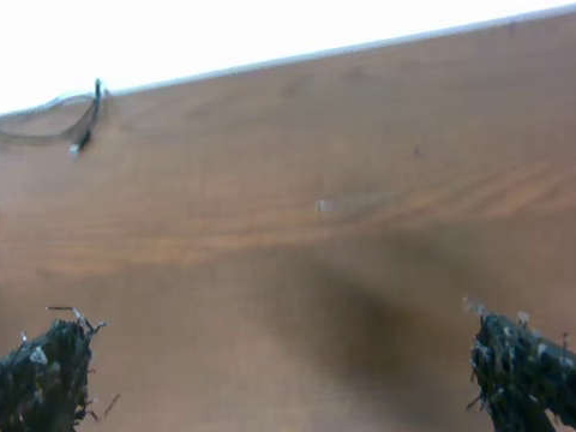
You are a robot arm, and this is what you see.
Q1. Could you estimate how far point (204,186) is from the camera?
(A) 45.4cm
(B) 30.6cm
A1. A

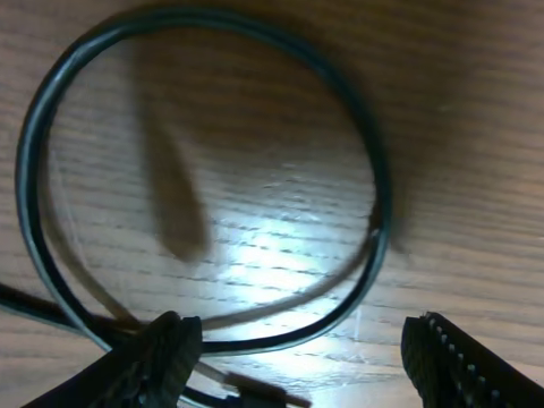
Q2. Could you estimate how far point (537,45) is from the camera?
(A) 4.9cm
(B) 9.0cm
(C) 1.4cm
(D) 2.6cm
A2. B

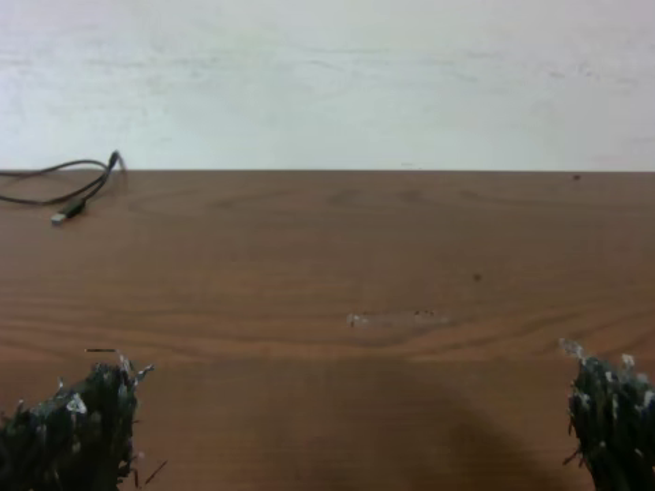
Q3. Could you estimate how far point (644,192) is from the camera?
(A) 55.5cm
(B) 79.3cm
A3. A

